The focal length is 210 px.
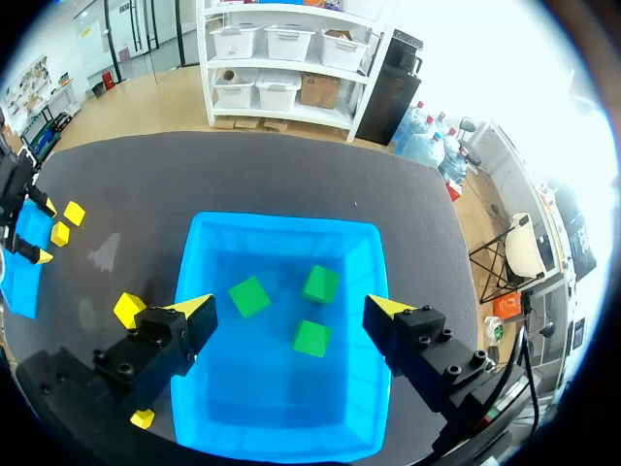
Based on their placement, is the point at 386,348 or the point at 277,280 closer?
the point at 386,348

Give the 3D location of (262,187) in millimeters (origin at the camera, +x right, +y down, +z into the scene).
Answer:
(-49, -53, 275)

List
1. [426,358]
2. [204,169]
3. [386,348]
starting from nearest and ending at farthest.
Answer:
[426,358], [386,348], [204,169]

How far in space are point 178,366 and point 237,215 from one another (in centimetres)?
13.0

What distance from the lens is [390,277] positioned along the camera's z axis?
235 mm

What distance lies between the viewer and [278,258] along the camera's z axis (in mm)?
224

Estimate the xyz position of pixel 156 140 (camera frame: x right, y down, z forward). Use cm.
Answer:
(-27.6, -16.9, 30.5)

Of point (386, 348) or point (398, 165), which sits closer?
point (386, 348)

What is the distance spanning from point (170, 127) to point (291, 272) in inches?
71.01

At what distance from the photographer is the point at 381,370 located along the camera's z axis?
123 millimetres

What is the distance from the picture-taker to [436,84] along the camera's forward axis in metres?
1.256

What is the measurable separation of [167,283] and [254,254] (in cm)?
11.3

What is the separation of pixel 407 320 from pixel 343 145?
1.079 ft

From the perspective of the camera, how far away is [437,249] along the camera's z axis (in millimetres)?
263

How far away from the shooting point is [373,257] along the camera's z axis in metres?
0.170

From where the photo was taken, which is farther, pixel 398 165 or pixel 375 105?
pixel 375 105

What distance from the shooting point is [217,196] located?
0.854 feet

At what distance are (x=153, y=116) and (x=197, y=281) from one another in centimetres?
213.3

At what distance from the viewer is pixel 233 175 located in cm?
28.0

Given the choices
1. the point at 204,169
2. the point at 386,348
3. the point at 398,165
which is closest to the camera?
the point at 386,348

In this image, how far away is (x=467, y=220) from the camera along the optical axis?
3.921 ft

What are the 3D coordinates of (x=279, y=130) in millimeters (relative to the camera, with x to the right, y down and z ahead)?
(-133, -704, 1385)

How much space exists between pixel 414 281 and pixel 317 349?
16.3 centimetres
